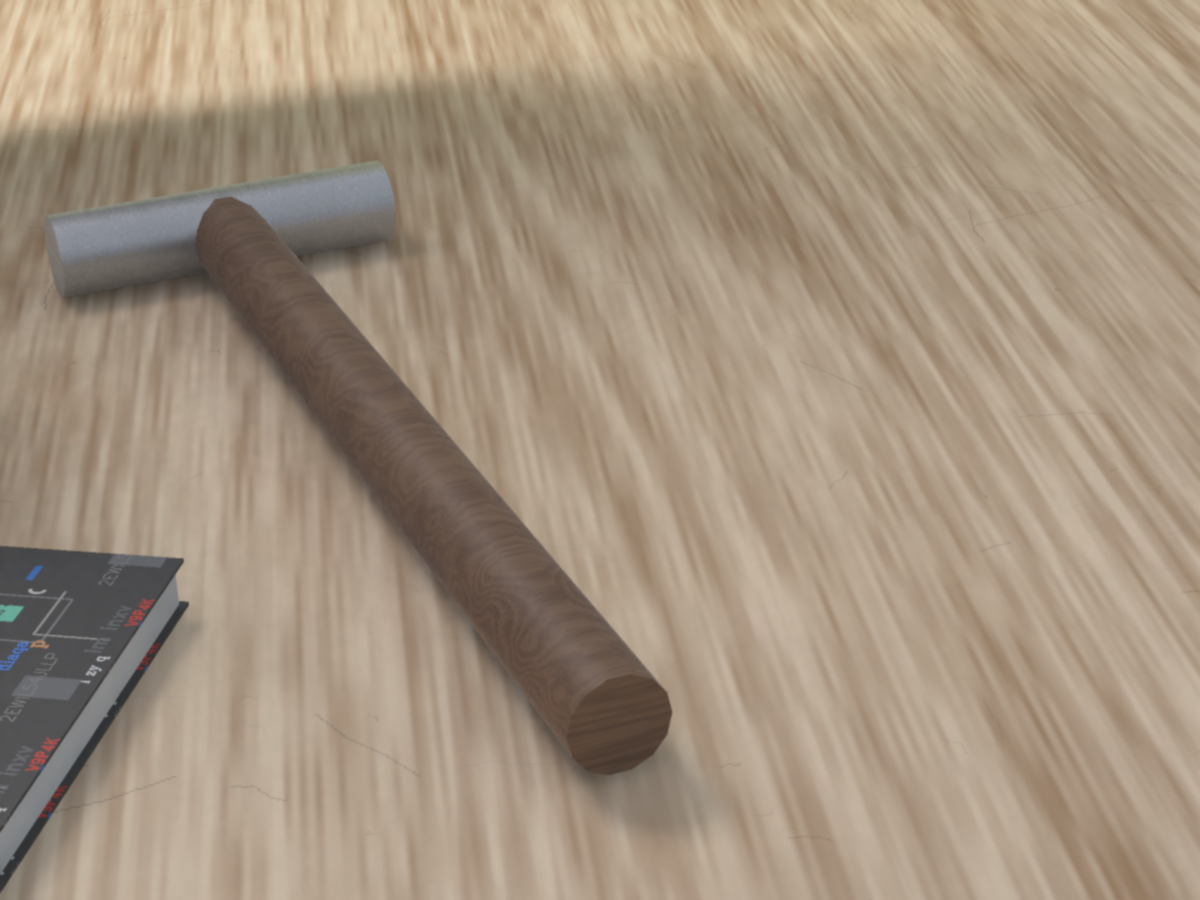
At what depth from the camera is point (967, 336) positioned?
744 millimetres

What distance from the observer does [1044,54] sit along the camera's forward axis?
0.99 meters

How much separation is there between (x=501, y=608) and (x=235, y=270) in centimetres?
22.6

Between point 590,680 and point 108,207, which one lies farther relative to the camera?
point 108,207

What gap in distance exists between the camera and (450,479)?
2.012 ft

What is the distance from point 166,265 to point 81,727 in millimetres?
266

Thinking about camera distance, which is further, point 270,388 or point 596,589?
point 270,388

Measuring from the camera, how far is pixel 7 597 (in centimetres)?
59.1

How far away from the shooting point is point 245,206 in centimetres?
79.0

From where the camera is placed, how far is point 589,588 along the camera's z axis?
0.61 metres

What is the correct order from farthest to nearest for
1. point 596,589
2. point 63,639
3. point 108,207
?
1. point 108,207
2. point 596,589
3. point 63,639

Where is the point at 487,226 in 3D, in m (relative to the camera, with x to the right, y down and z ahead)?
(-0.038, -0.076, 0.835)

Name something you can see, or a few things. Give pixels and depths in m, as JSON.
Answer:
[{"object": "hammer", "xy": [382, 429], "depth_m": 0.643}]

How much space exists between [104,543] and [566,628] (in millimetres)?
155

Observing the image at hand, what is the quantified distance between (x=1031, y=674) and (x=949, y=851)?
0.07m

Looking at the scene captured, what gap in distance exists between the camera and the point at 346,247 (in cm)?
82.1

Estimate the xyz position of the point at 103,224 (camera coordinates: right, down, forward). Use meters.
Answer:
(-0.157, -0.071, 0.779)

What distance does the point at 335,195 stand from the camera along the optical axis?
0.80 metres
